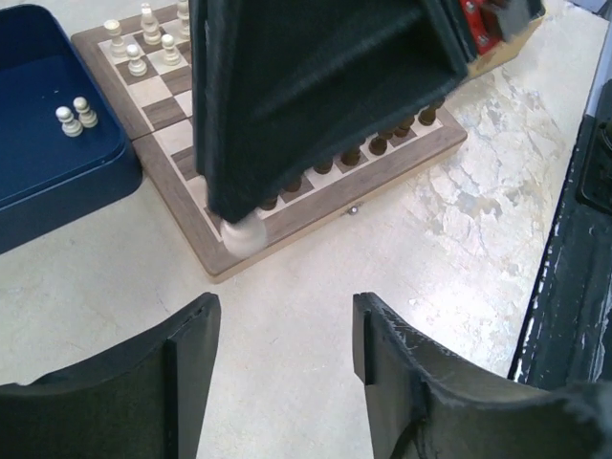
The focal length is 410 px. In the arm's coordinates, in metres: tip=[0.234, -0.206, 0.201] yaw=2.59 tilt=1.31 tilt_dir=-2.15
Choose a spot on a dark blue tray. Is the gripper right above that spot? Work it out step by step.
Dark blue tray: pixel (4, 179)
Going straight down, the gripper lands at: (275, 378)
Error right in the image ≈ -0.239 m
Error up in the image ≈ 0.154 m
Image right, in the arm's axes = (cos(yaw), sin(yaw)) = (cos(2.59), sin(2.59)) = (-0.852, 0.524)
Image up, in the arm's axes = (-sin(yaw), cos(yaw)) = (-0.524, -0.852)
Move = error right * image right + error up * image up = -0.239 * (-0.852, 0.524) + 0.154 * (-0.524, -0.852) = (0.123, -0.256) m
Goal = tip + move = (0.234, -0.206) + (0.123, -0.256) = (0.357, -0.462) m
Length of the move = sqrt(0.123^2 + (-0.256)^2) = 0.284 m
Lined up (within 0.02 m)? 0.284 >= 0.02, so no
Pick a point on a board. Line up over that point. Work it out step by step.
Board: pixel (150, 98)
Going straight down, the gripper lands at: (275, 378)
Error right in the image ≈ -0.127 m
Error up in the image ≈ 0.237 m
Image right, in the arm's axes = (cos(yaw), sin(yaw)) = (cos(2.59), sin(2.59)) = (-0.852, 0.524)
Image up, in the arm's axes = (-sin(yaw), cos(yaw)) = (-0.524, -0.852)
Move = error right * image right + error up * image up = -0.127 * (-0.852, 0.524) + 0.237 * (-0.524, -0.852) = (-0.016, -0.268) m
Goal = tip + move = (0.234, -0.206) + (-0.016, -0.268) = (0.218, -0.474) m
Length of the move = sqrt((-0.016)^2 + (-0.268)^2) = 0.268 m
Already lined up (within 0.02 m)? 0.268 >= 0.02, so no
